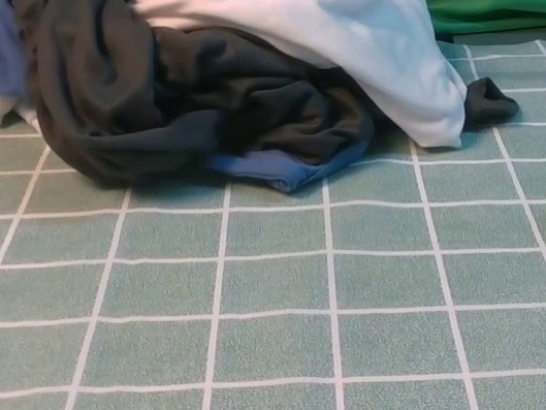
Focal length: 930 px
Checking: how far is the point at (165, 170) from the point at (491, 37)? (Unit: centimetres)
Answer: around 26.5 centimetres
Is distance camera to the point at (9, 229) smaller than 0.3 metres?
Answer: no
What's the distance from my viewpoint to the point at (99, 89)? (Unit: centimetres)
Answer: around 43.2 centimetres
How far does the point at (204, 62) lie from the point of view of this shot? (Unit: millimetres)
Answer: around 442 millimetres
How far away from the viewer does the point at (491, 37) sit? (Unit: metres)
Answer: around 0.603 metres
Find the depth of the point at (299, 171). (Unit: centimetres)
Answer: around 44.8 centimetres
